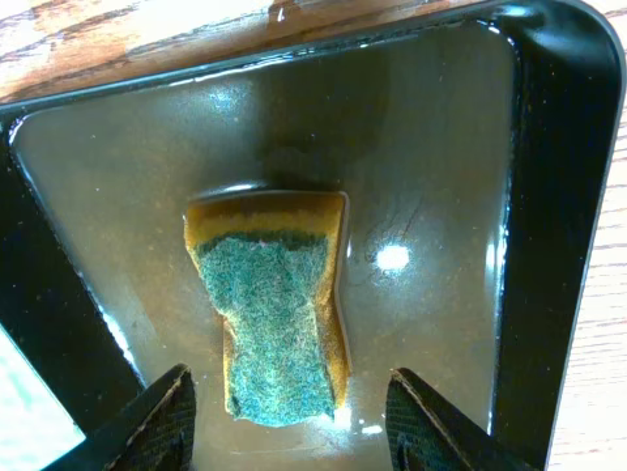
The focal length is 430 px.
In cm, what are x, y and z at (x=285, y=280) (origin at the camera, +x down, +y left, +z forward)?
(1.5, 1.0, 14.2)

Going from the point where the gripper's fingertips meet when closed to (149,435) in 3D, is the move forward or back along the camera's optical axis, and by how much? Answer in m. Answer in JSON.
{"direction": "back", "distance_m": 0.028}

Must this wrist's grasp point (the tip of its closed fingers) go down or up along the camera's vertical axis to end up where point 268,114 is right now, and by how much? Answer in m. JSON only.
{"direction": "up", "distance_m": 0.075}

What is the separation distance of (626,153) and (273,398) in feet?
0.513

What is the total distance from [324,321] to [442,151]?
7.3 cm

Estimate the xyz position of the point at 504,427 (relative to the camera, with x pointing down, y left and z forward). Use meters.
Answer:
(0.091, -0.091, 0.206)

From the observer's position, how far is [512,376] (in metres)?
0.188

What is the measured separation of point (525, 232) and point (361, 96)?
0.076 meters

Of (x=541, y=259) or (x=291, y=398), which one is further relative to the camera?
(x=291, y=398)

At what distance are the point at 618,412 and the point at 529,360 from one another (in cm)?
10.1

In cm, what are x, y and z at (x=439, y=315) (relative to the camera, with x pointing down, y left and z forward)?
(3.5, -5.4, 18.6)

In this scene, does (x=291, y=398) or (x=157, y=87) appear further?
(x=291, y=398)

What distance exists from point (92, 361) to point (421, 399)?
15.5 cm

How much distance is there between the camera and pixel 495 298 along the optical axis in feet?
0.593

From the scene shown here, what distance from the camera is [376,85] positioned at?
0.135m

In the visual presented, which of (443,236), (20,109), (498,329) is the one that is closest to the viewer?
(20,109)

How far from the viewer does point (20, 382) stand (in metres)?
0.215

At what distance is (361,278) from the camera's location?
0.175 metres

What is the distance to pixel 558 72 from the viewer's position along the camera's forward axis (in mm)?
119

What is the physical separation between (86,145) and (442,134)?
12.3 centimetres

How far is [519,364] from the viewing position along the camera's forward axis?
17.9 cm

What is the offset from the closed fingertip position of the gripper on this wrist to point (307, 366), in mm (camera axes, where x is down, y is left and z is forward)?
(16, -3, 69)

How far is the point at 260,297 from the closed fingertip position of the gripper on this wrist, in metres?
0.054

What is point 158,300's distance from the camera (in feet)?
0.594

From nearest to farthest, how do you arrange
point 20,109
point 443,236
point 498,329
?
point 20,109, point 443,236, point 498,329

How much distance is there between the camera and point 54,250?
6.35 inches
